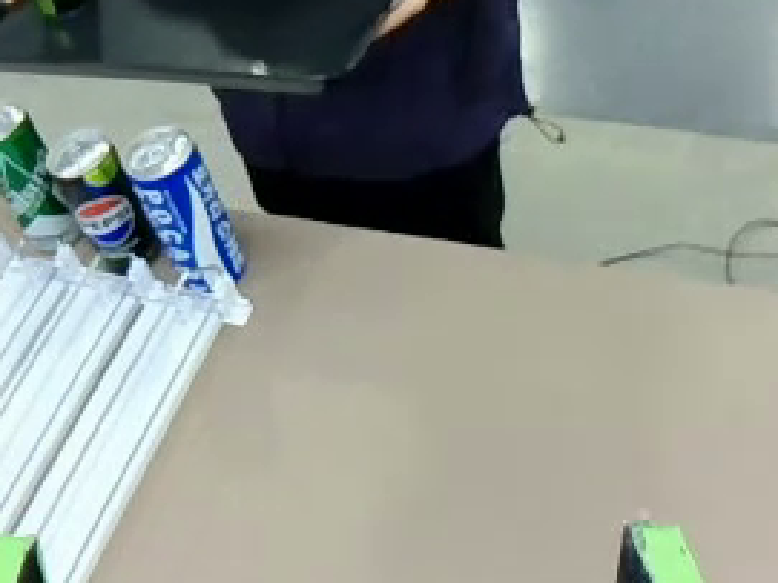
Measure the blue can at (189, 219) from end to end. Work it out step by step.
Physical span ≈ 11.3 cm
Edge pixels: (146, 132), (214, 268)
Apparent span = √((214 − 146)² + (268 − 132)²) = 152 px
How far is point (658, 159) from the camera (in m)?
2.023
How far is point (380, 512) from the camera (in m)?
0.632
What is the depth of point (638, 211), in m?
1.942
